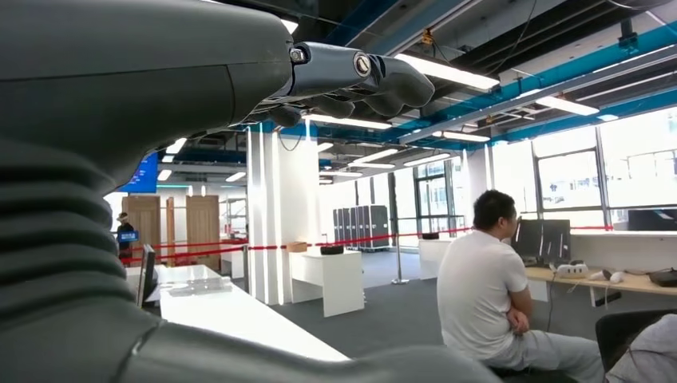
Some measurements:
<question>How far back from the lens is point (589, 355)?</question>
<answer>1652mm.</answer>
